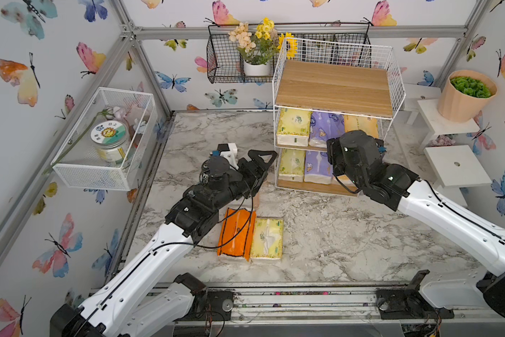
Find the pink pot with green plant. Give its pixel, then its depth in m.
(465, 95), 0.788 m
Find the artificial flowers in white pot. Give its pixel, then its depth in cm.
(257, 54), 93.9 cm
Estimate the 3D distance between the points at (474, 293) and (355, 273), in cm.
36.6
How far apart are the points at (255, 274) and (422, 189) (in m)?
0.55
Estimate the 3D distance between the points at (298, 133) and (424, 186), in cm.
35.4
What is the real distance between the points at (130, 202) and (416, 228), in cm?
101.2
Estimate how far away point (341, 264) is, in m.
0.82
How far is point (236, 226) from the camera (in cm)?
82.4
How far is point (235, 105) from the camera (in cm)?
125.2
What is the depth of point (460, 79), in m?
0.82
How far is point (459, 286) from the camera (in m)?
0.53
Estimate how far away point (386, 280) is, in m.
0.80
